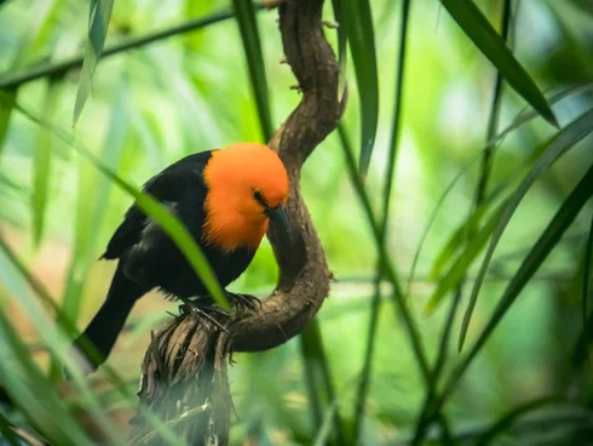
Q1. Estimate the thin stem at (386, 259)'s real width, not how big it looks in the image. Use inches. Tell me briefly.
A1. Best guess: 0.3 in.

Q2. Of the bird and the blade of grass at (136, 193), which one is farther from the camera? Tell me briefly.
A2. The bird is deeper.

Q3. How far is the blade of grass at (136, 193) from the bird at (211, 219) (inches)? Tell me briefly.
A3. Close to 5.4 in.

